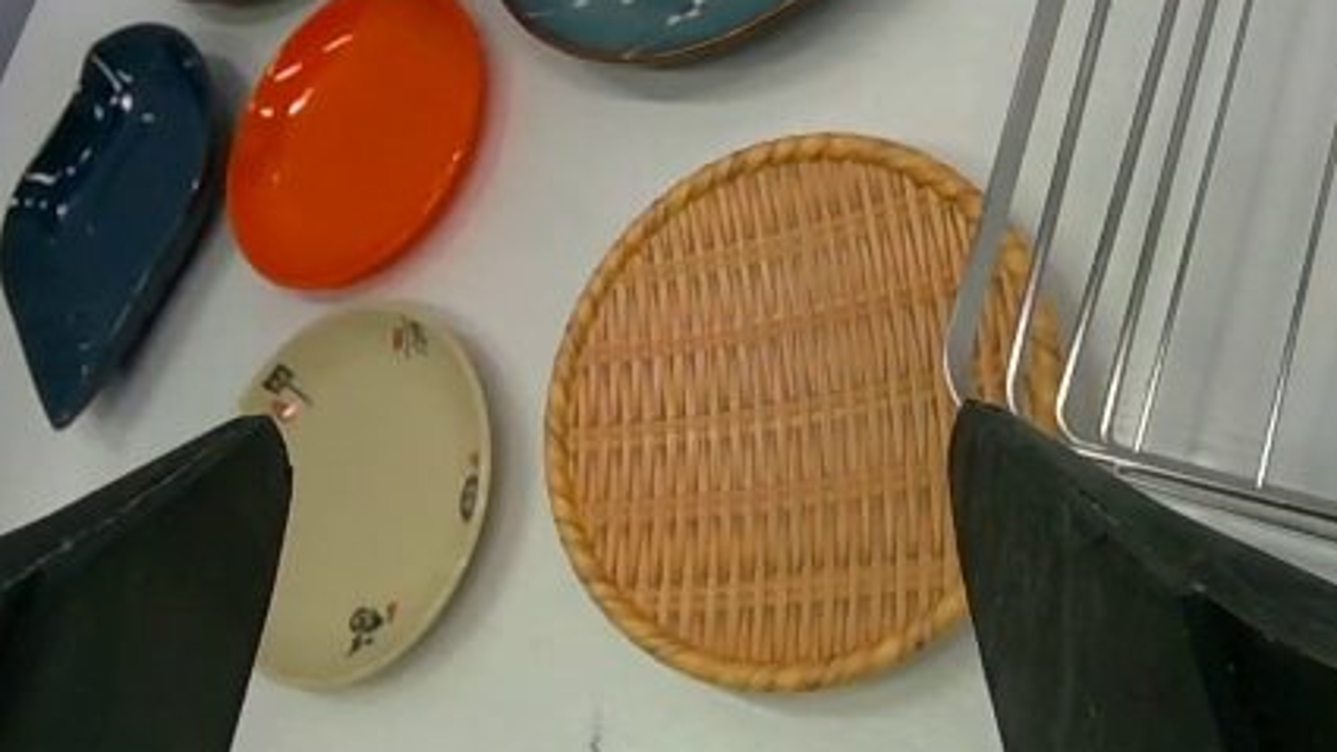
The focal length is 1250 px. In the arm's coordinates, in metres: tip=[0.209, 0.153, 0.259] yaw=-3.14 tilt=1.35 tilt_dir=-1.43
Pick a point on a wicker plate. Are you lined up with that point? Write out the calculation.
Wicker plate: at (788, 407)
Where the gripper would land if it went straight down: (1116, 659)
Gap right in the image ≈ -0.088 m
Gap up in the image ≈ 0.084 m
Image right, in the arm's axes = (cos(yaw), sin(yaw)) = (cos(-3.14), sin(-3.14)) = (-1.000, -0.002)
Image up, in the arm's axes = (-sin(yaw), cos(yaw)) = (0.002, -1.000)
Move = gap right * image right + gap up * image up = -0.088 * (-1.000, -0.002) + 0.084 * (0.002, -1.000) = (0.088, -0.084) m
New position = tip + move = (0.209, 0.153) + (0.088, -0.084) = (0.297, 0.069) m
Distance to move = sqrt(0.088^2 + (-0.084)^2) = 0.122 m
Lined up (within 0.02 m)? 0.122 >= 0.02, so no
